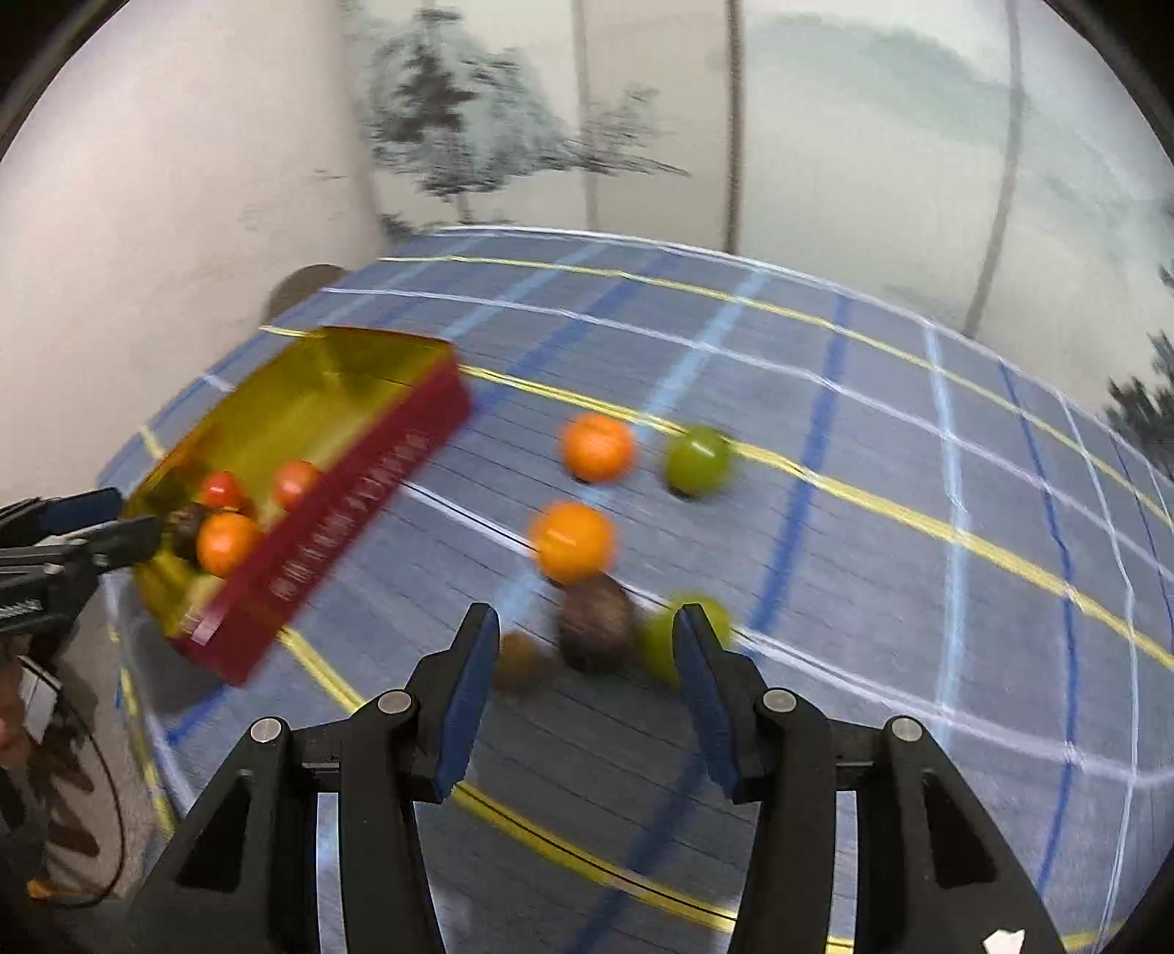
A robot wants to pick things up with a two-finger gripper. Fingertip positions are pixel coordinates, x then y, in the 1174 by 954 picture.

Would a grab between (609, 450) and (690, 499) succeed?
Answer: No

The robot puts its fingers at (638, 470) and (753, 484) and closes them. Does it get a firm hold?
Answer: Yes

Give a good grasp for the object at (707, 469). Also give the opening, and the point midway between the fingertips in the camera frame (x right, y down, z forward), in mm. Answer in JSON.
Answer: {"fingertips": [[648, 446], [751, 512]], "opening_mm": 68, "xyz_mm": [59, -11, 228]}

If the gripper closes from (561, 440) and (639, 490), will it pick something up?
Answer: Yes

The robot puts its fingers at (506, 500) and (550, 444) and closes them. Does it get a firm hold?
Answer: No

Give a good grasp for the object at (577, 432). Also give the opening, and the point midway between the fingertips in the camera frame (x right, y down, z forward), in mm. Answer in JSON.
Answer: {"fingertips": [[581, 511], [633, 429]], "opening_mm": 67, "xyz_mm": [14, -17, 239]}

